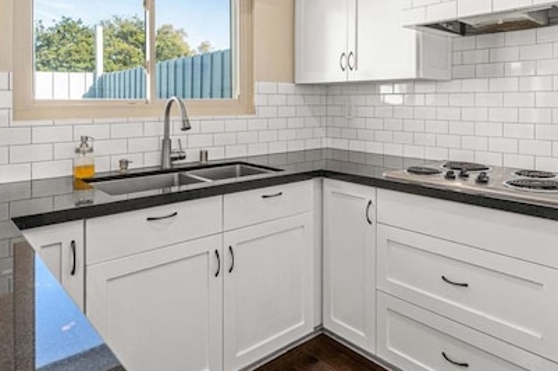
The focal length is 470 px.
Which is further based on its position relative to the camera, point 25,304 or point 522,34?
point 522,34

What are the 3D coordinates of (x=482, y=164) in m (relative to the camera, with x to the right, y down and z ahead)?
(1.06, -0.11, 2.33)

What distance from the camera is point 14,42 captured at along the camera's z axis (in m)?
2.18

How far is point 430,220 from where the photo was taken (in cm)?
194

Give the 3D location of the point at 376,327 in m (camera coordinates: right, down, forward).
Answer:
(0.48, 0.68, 2.28)

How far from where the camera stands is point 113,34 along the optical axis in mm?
2496

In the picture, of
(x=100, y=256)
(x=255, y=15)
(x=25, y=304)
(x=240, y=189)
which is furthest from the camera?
(x=255, y=15)

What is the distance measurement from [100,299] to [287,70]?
1.86 metres

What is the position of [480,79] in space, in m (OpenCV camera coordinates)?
(1.06, -0.55, 2.32)

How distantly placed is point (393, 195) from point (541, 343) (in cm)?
82

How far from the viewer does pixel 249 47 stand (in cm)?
293

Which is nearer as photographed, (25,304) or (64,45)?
(25,304)

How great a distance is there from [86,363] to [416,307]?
1669mm

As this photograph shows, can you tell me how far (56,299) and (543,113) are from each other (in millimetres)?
2098

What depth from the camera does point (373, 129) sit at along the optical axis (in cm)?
294

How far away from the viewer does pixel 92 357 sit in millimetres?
680

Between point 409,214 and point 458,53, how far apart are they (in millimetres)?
1004

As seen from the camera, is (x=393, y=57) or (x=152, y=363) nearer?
(x=152, y=363)

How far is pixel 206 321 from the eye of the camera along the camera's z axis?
213 centimetres

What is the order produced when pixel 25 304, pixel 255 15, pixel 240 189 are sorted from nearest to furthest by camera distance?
pixel 25 304 < pixel 240 189 < pixel 255 15

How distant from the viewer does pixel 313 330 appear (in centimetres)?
258

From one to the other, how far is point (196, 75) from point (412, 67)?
1.27 m

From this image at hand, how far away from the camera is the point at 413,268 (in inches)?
80.8
